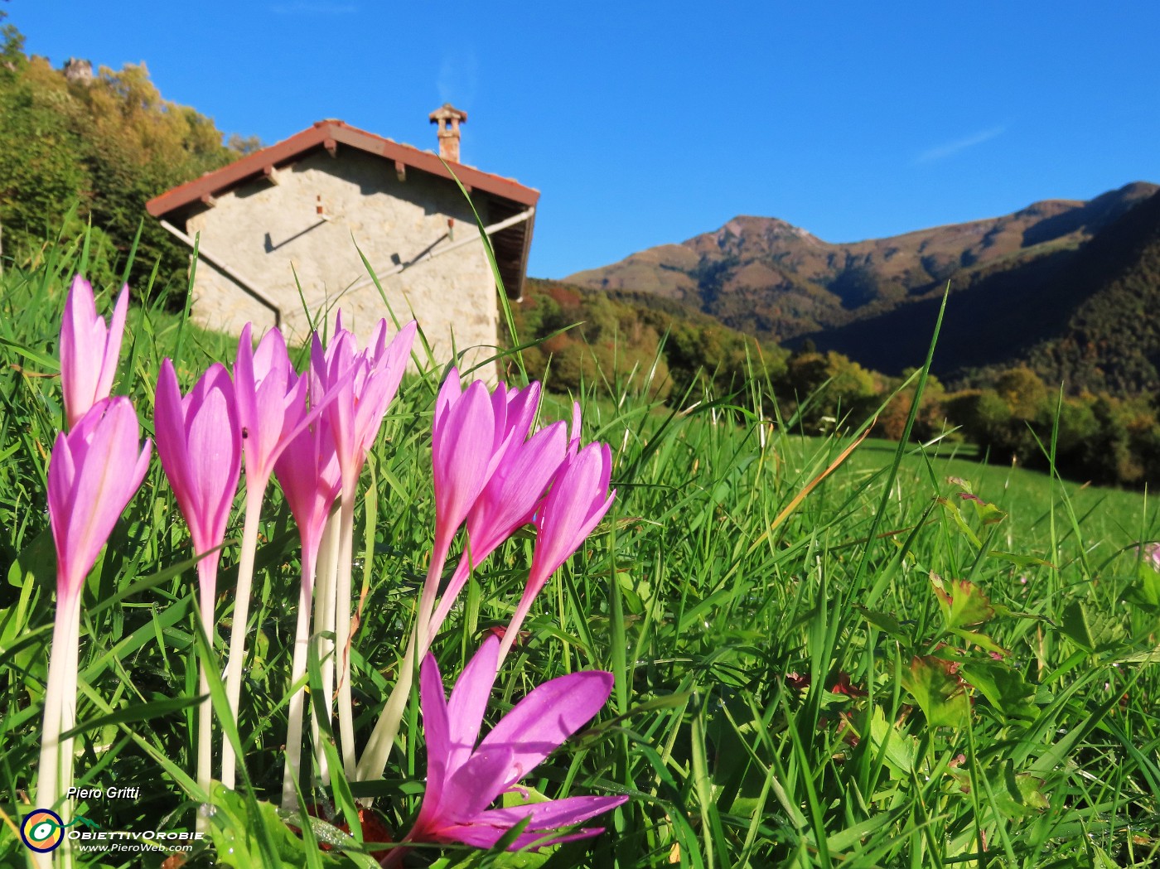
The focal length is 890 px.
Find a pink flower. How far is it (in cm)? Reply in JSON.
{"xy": [200, 457], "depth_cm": 28.7}
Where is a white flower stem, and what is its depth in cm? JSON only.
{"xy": [240, 623], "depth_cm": 30.0}
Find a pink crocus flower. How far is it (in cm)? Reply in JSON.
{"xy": [353, 442], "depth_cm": 32.8}
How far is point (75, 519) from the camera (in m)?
0.26
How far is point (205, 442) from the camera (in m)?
0.29
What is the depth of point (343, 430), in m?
0.32
